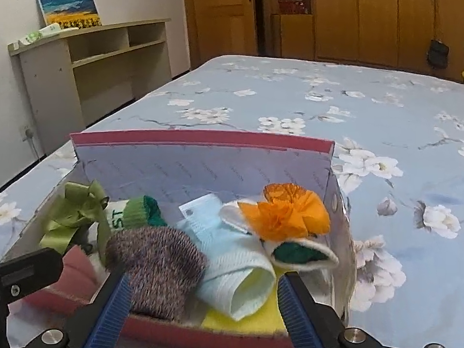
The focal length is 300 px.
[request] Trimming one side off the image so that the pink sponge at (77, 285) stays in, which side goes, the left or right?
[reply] right
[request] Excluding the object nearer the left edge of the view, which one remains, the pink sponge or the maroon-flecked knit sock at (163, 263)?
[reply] the maroon-flecked knit sock
